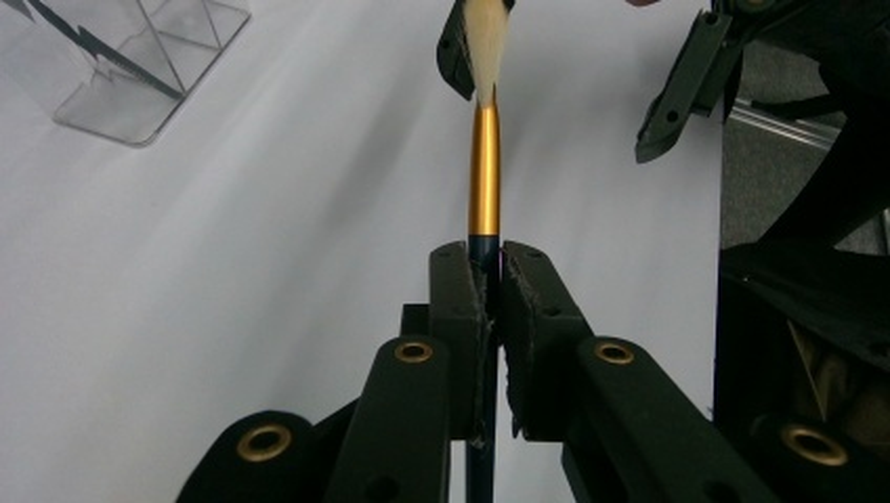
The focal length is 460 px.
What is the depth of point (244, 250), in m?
0.230
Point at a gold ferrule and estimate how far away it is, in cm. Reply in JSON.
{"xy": [485, 124], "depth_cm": 9.7}
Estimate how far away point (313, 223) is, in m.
0.241
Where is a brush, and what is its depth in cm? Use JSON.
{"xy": [492, 26], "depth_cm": 9.2}
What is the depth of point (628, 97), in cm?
31.0
